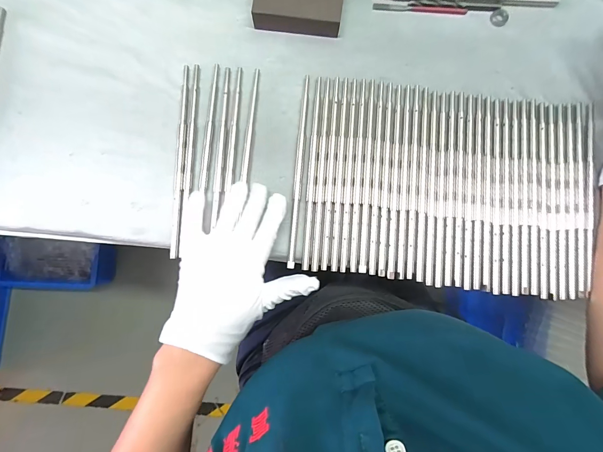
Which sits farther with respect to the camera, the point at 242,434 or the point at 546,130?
the point at 546,130

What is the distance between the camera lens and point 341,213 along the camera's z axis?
0.328 m

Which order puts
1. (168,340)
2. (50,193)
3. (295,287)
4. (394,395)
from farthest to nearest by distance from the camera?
(50,193) > (295,287) > (168,340) > (394,395)

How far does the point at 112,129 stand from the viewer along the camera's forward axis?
13.44 inches

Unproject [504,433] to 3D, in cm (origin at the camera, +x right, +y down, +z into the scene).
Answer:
(10.3, 10.5, 15.6)

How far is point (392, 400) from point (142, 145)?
13.36 inches

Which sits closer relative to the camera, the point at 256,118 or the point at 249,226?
the point at 249,226

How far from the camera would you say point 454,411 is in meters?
0.173

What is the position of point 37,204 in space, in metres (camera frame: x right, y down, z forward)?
(-0.282, -0.022, 0.329)

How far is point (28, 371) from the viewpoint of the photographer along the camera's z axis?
1039mm

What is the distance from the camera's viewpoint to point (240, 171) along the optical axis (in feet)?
1.092

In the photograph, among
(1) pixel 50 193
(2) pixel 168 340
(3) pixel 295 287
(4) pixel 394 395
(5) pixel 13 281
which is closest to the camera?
(4) pixel 394 395

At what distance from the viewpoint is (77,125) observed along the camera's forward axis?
339 millimetres

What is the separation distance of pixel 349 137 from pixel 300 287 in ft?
0.561

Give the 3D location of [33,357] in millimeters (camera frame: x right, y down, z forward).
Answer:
(-910, 446, 1047)

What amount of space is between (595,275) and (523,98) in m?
0.201

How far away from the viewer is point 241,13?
355 mm

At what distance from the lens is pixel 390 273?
1.054 feet

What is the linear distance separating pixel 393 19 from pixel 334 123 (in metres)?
0.146

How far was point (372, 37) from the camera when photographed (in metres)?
0.354

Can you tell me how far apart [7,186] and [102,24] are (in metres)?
0.208

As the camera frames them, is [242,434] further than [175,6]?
No

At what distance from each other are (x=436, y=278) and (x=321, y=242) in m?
0.125
